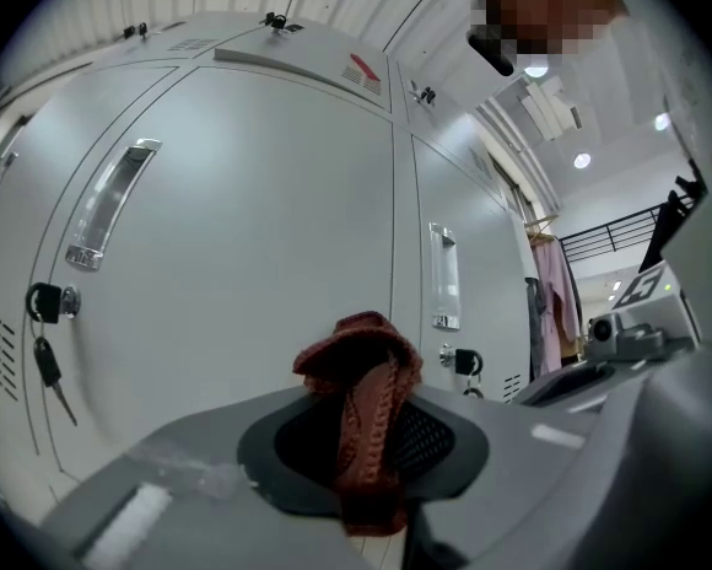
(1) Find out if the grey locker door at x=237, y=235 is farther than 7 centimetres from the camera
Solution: Yes.
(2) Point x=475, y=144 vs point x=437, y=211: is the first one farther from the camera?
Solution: Yes.
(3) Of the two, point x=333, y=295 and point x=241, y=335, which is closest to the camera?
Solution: Point x=241, y=335.
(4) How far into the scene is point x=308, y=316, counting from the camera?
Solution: Roughly 11.2 centimetres.
